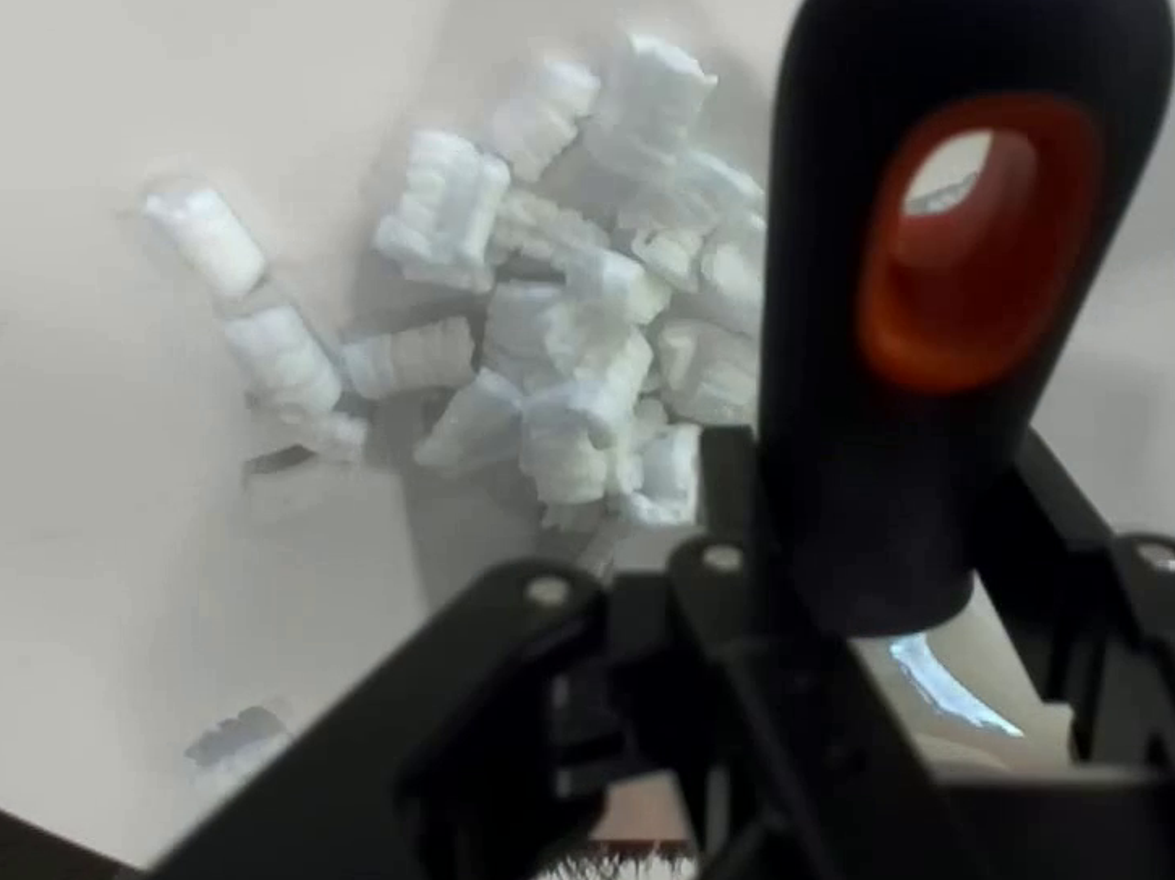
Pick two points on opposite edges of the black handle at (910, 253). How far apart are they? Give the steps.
Physical size ≈ 3.5 cm
Edges: (771, 197), (1071, 318)
Apparent size = √((1071 - 771)² + (318 - 197)²) = 323 px
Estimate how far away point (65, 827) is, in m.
0.385
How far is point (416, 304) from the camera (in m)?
0.300
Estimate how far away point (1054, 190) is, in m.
0.115
